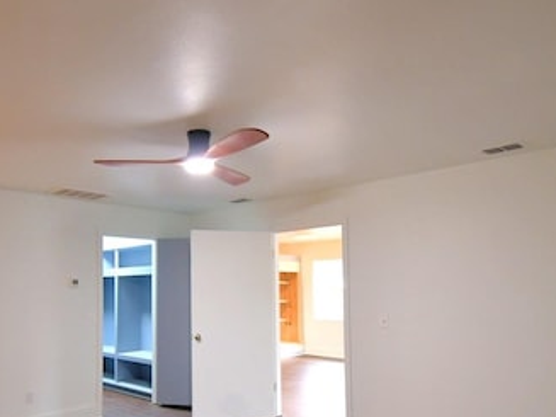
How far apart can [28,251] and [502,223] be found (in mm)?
4376

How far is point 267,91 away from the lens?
2.50 m

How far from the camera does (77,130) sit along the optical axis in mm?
2927

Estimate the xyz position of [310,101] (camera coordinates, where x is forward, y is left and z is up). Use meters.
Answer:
(2.67, -0.16, 0.56)

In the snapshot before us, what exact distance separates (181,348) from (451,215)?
3.43 m

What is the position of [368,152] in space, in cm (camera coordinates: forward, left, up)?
(368, -66, 40)

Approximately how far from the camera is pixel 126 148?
329cm

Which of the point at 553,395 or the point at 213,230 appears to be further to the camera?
the point at 213,230

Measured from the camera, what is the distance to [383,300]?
4423 millimetres

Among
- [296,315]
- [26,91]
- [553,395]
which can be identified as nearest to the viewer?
[26,91]

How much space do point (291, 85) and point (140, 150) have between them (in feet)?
4.49

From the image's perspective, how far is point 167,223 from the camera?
6.05 meters

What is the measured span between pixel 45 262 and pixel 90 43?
3429 mm

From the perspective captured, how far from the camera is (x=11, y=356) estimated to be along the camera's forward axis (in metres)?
4.27

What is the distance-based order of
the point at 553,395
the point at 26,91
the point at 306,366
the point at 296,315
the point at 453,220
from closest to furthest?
1. the point at 26,91
2. the point at 553,395
3. the point at 453,220
4. the point at 306,366
5. the point at 296,315

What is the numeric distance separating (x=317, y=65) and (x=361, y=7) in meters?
0.45

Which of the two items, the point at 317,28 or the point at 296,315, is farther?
the point at 296,315

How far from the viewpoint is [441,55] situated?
223cm

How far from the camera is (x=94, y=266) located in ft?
16.6

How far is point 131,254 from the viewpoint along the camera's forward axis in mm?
6799

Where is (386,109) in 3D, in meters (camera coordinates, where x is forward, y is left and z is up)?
(2.85, -0.61, 0.54)

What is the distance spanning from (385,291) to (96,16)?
345 cm

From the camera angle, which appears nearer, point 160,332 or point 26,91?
point 26,91
